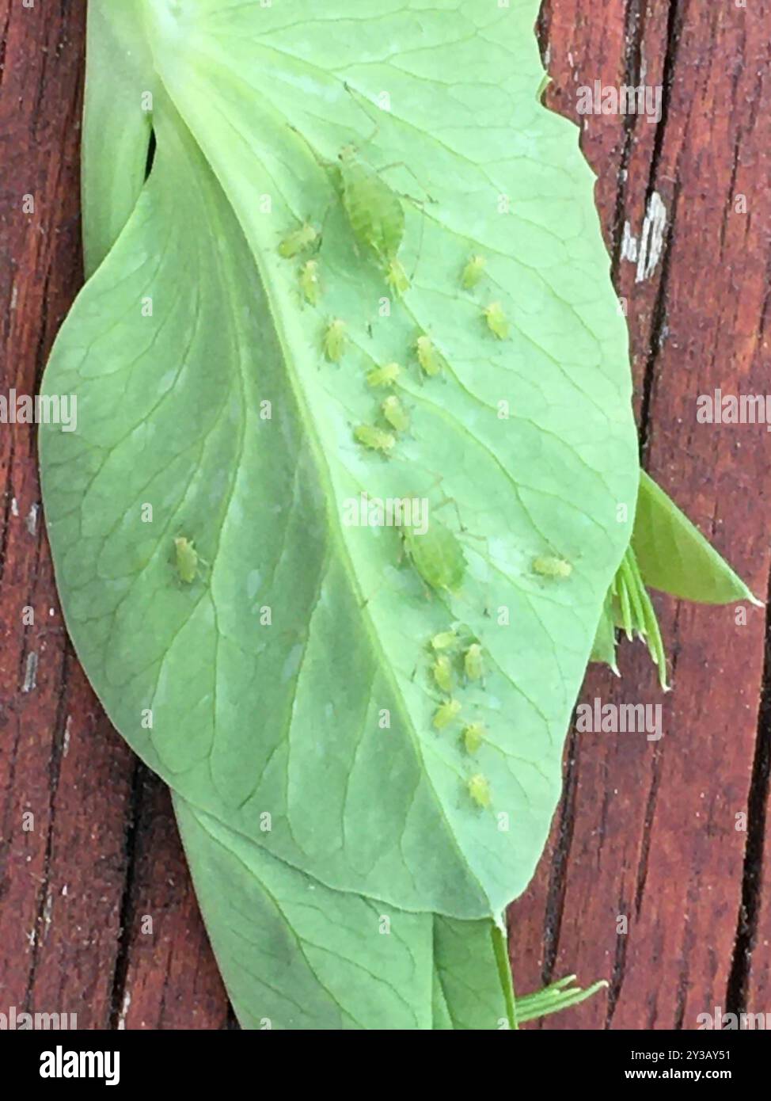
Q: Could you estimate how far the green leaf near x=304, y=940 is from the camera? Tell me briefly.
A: 6.3 centimeters.
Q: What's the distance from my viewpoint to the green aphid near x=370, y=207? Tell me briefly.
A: Depth: 6.1 centimeters.
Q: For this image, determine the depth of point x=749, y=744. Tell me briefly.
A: Close to 7.0 centimeters.
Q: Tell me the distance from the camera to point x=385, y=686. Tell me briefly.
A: 6.1 centimeters from the camera.
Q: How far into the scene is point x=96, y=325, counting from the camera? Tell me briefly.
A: Approximately 6.2 centimeters.
